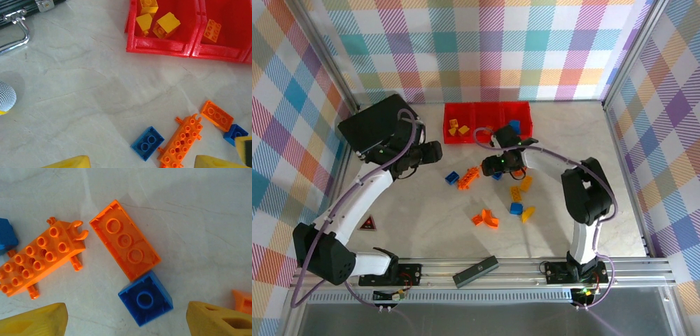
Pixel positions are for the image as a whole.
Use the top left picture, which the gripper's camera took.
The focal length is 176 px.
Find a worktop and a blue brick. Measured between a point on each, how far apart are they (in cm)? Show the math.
Worktop: pixel (80, 102), depth ≈ 29.5 cm
Blue brick: pixel (147, 143), depth ≈ 28.3 cm
Difference in the image plane ≈ 13.0 cm
Depth difference = 29.5 - 28.3 = 1.2 cm
Distance = sqrt(difference in the image plane^2 + depth difference^2) = sqrt(13.0^2 + 1.2^2) = 13.1 cm
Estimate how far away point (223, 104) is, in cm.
35.9
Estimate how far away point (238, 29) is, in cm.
35.8
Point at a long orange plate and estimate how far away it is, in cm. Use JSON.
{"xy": [180, 143], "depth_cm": 30.3}
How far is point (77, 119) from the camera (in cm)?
28.8
